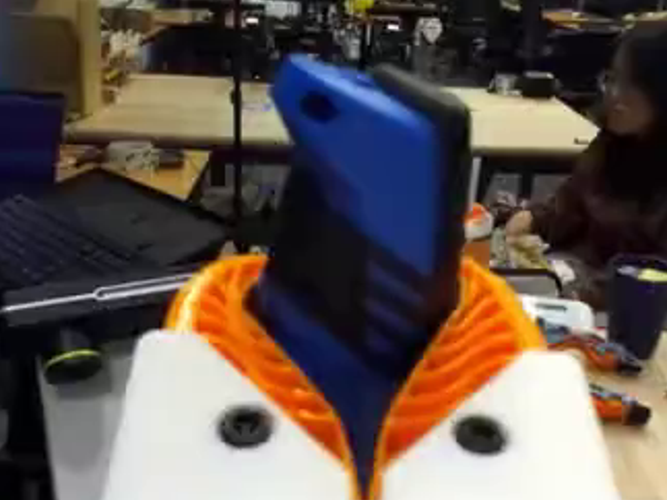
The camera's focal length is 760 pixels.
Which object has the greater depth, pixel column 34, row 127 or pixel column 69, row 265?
Pixel column 34, row 127.
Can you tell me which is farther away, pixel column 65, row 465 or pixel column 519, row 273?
Pixel column 519, row 273.
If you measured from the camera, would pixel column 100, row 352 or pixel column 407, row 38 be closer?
Pixel column 100, row 352.
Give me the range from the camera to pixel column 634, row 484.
Roughly 67.3 cm.
